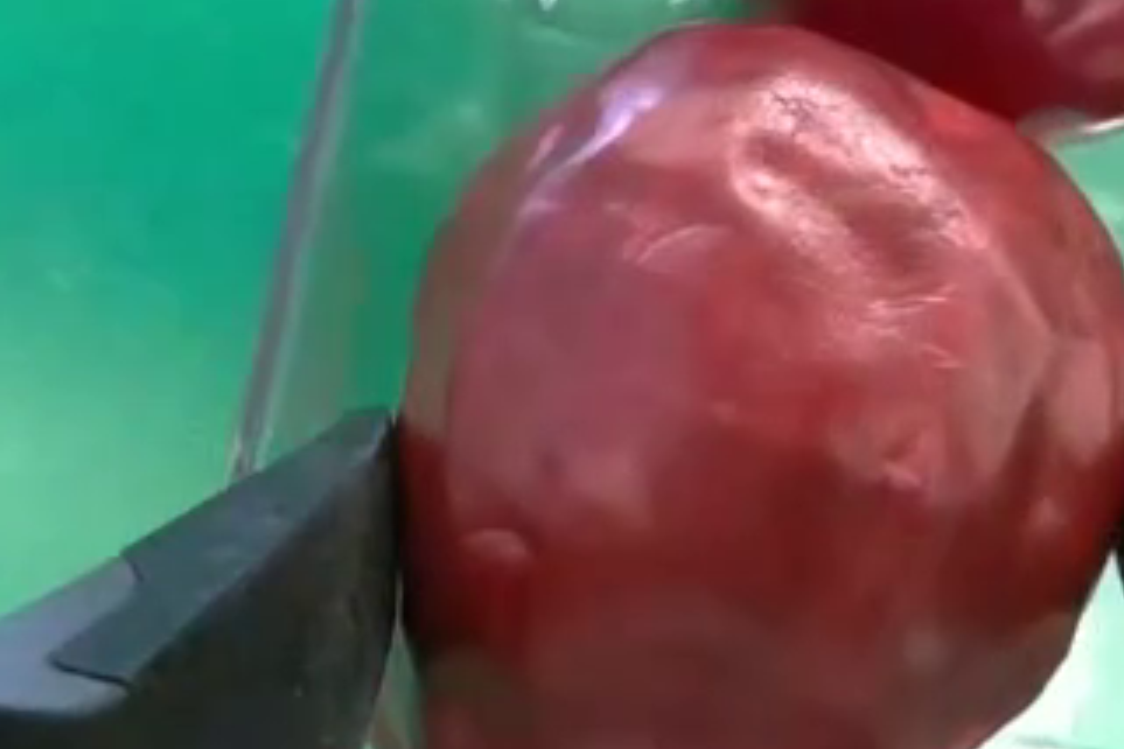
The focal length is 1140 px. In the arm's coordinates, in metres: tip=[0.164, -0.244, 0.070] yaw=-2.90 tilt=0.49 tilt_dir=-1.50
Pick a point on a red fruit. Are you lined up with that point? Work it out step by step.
Red fruit: at (772, 400)
Where the gripper would land: (785, 453)
Offset right in the picture ≈ -0.006 m
Offset up in the picture ≈ 0.006 m
Picture right, in the arm's axes = (cos(yaw), sin(yaw)) = (cos(-2.90), sin(-2.90)) = (-0.971, -0.239)
Picture up, in the arm's axes = (-sin(yaw), cos(yaw)) = (0.239, -0.971)
Move = offset right * picture right + offset up * picture up = -0.006 * (-0.971, -0.239) + 0.006 * (0.239, -0.971) = (0.007, -0.004) m
New position = tip + move = (0.164, -0.244) + (0.007, -0.004) = (0.171, -0.248) m
Distance to move = sqrt(0.007^2 + (-0.004)^2) = 0.008 m
Lined up (within 0.02 m)? 0.008 < 0.02, so yes
